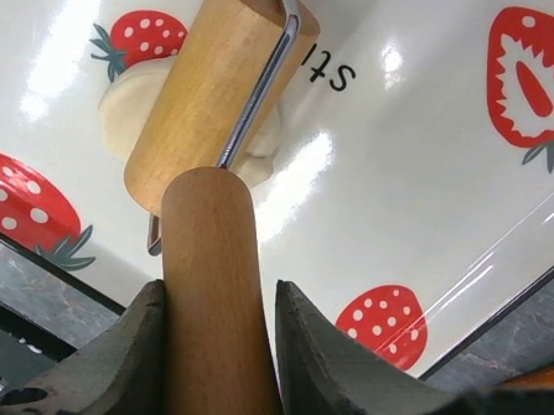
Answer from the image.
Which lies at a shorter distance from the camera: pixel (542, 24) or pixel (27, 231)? pixel (542, 24)
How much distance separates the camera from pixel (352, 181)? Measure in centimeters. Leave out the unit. 24.7
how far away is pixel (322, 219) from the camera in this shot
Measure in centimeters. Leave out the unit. 25.7
